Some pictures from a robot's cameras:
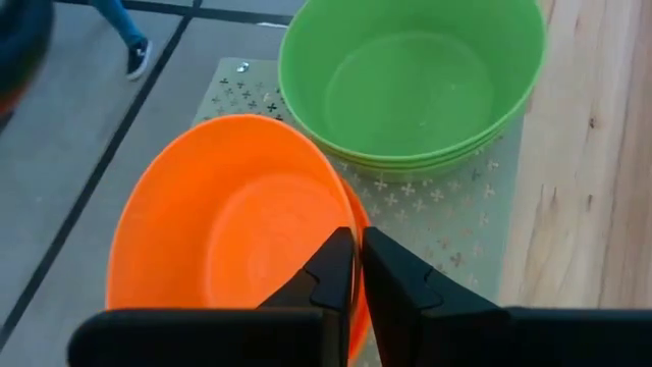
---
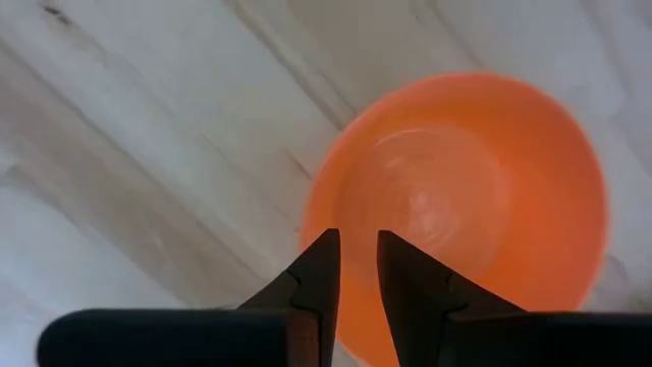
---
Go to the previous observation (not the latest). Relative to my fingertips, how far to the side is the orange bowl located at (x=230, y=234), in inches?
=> Taken left-right from the claw, the orange bowl located at (x=230, y=234) is located 2.2 in to the left.
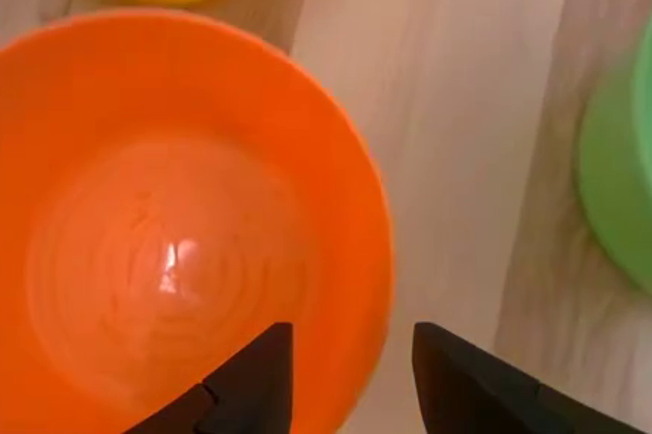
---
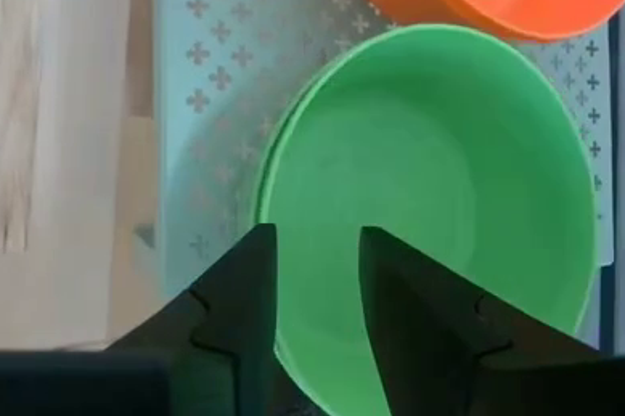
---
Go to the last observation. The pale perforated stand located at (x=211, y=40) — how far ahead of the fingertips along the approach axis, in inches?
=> The fingertips would draw even with the pale perforated stand located at (x=211, y=40) after a forward move of 3.3 in.
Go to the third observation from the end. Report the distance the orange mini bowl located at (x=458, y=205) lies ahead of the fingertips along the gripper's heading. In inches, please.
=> The axial distance from the jaws to the orange mini bowl located at (x=458, y=205) is 2.0 in.
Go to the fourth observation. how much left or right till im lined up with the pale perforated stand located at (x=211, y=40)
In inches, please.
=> Compared with the fingertips, the pale perforated stand located at (x=211, y=40) sits off to the side by 1.2 in to the left.
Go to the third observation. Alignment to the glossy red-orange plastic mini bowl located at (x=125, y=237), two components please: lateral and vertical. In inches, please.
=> Aiming the tool tip at the glossy red-orange plastic mini bowl located at (x=125, y=237) without moving forward requires 2.6 in to the left and 0.5 in up.
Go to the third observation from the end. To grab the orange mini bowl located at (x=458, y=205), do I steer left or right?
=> To grasp the orange mini bowl located at (x=458, y=205), the jaws have to slide right.
